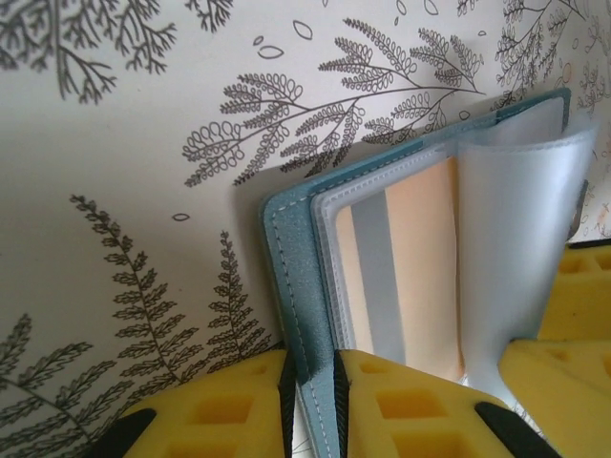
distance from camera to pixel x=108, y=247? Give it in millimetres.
The depth is 67 millimetres.

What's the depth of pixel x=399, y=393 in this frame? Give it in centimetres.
Somewhere near 6.9 centimetres.

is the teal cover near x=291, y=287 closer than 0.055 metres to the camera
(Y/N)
N

